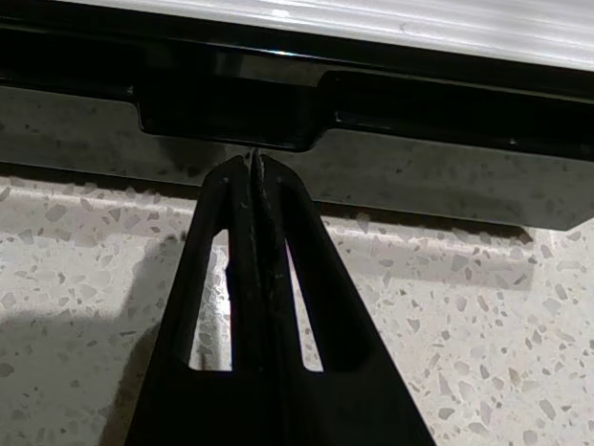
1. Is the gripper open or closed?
Closed
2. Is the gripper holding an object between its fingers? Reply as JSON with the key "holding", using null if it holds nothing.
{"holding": null}
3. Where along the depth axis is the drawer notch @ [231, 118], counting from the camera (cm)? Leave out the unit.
15.1
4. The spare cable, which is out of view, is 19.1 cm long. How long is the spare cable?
19.1 cm
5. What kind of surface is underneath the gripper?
A pale speckled surface
